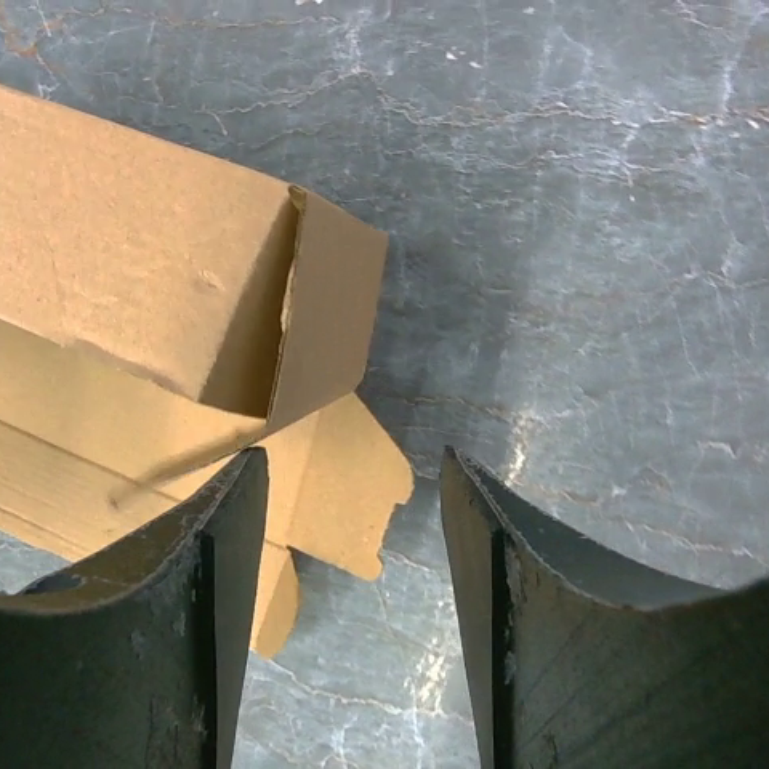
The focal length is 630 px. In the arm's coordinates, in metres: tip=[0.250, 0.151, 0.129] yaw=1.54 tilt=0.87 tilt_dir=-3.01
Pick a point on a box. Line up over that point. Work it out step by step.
Box: pixel (130, 308)
Spot straight below the gripper: (403, 420)
Gap right in the picture ≈ -0.043 m
Gap up in the picture ≈ 0.036 m
Picture right, in the arm's axes = (cos(yaw), sin(yaw)) = (cos(1.54), sin(1.54)) = (0.031, 1.000)
Picture up, in the arm's axes = (-sin(yaw), cos(yaw)) = (-1.000, 0.031)
Move = gap right * picture right + gap up * picture up = -0.043 * (0.031, 1.000) + 0.036 * (-1.000, 0.031) = (-0.037, -0.042) m
Target = tip + move = (0.250, 0.151) + (-0.037, -0.042) = (0.213, 0.109) m
Distance to move = sqrt((-0.037)^2 + (-0.042)^2) = 0.056 m
Already lined up (within 0.02 m)? 0.056 >= 0.02, so no
